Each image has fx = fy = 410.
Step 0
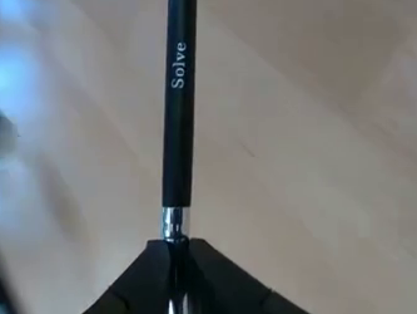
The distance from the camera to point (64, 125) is three hundred sixteen millimetres.
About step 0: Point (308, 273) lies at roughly one hundred seventy-two millimetres from the camera.
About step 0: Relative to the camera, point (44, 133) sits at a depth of three hundred fifty-one millimetres.
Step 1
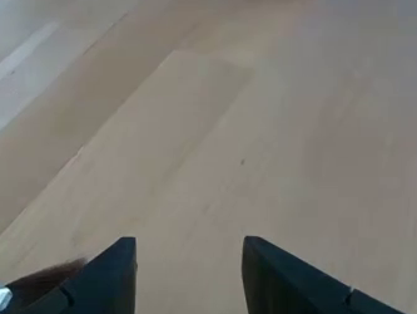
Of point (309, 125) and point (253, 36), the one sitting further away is point (253, 36).
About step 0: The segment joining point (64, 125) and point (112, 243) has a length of one hundred three millimetres.
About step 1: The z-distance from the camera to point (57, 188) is one hundred seventy millimetres.
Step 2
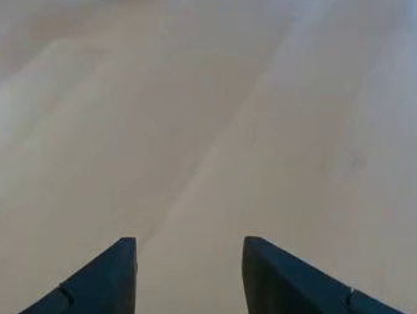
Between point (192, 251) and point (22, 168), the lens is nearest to point (192, 251).
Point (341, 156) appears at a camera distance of one hundred eighty-three millimetres.
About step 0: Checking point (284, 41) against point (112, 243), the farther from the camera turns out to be point (112, 243).
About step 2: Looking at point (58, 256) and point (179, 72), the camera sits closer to point (58, 256).
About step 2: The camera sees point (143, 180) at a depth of one hundred seventy-nine millimetres.
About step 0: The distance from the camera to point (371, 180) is one hundred forty-eight millimetres.
